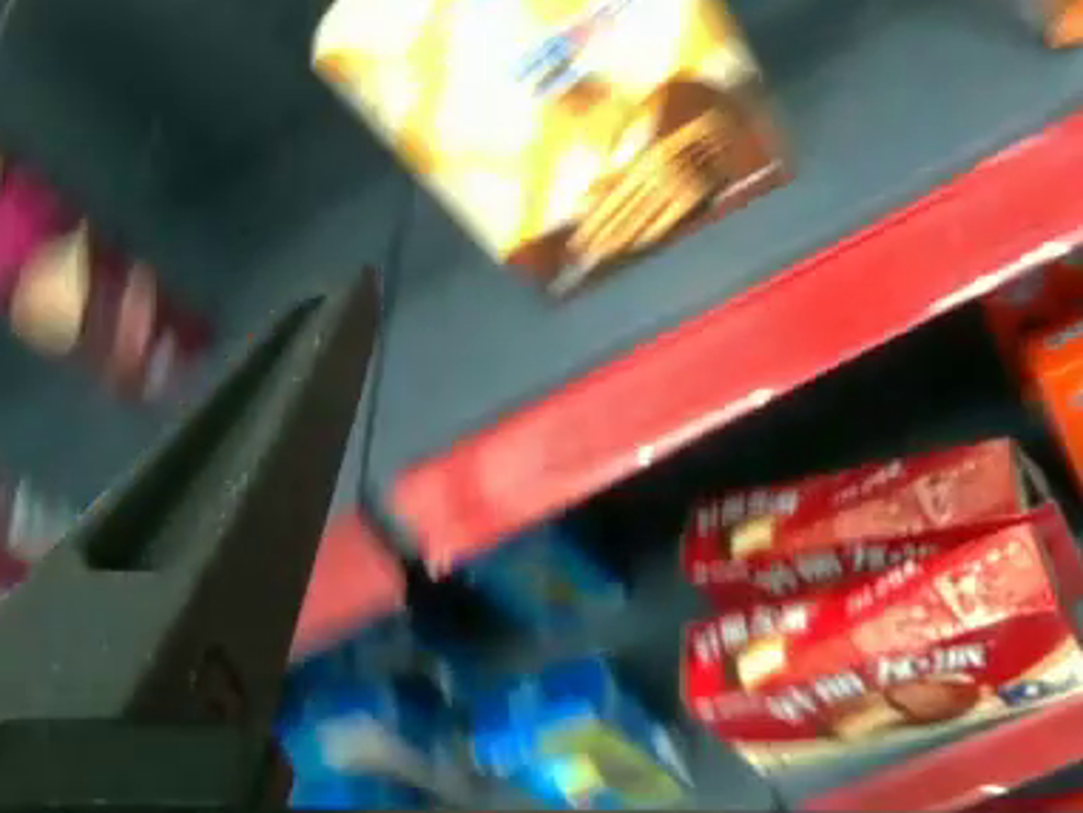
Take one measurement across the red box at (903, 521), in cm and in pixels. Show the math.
True span ≈ 25.4 cm
Endpoints: (687, 528), (1063, 516)
Span in the image = √((1063 − 687)² + (528 − 516)²) = 376 px
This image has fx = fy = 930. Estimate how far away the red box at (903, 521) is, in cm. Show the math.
Depth = focal length × true span / span in the image = 930 × 25.4 / 376 = 62.8 cm
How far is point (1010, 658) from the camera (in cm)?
55.5
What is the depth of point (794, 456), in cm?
79.4
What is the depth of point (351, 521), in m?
0.387
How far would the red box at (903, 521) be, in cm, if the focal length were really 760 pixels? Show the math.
Depth = focal length × true span / span in the image = 760 × 25.4 / 376 = 51.3 cm
